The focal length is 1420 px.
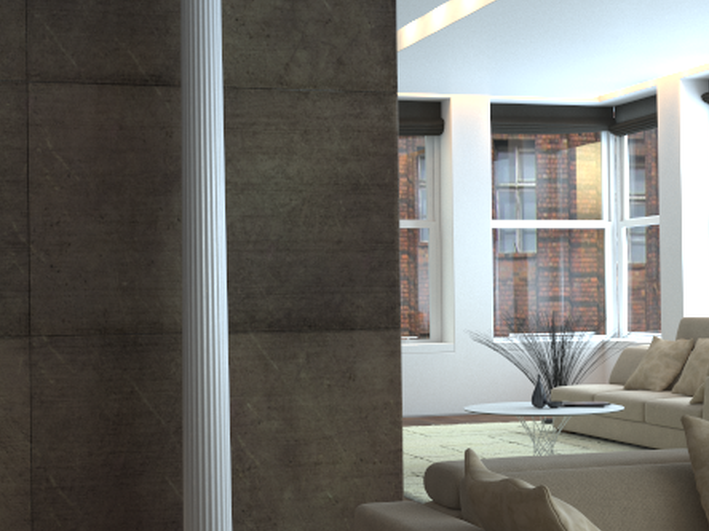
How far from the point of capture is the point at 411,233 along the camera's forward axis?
13.6 m

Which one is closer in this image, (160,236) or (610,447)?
(160,236)

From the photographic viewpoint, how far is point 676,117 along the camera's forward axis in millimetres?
12406

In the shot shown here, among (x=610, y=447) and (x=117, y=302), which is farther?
(x=610, y=447)

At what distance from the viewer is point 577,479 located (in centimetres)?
359

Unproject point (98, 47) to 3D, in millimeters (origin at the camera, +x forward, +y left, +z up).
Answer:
(5671, 1024, 874)

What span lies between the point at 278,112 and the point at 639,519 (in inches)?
112

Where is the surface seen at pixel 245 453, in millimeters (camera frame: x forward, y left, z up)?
(5803, 449, -773)

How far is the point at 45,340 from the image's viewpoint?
5580mm

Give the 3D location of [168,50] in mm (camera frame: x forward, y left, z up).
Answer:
(5752, 754, 874)

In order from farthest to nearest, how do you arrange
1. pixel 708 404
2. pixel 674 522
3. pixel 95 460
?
pixel 708 404, pixel 95 460, pixel 674 522

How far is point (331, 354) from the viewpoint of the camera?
5.92 meters

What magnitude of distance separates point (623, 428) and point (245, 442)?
5.09 m

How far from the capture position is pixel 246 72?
5.84 m

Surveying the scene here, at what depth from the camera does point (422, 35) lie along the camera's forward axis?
33.7 ft

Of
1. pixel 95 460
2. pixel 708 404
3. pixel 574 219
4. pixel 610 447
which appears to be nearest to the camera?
pixel 95 460

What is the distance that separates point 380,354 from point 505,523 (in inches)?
116

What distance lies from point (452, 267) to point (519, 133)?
155cm

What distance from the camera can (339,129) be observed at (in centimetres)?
595

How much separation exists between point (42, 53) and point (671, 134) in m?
7.98

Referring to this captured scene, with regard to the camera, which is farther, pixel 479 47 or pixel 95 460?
pixel 479 47

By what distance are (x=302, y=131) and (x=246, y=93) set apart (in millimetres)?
281

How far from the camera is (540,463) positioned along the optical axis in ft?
12.2
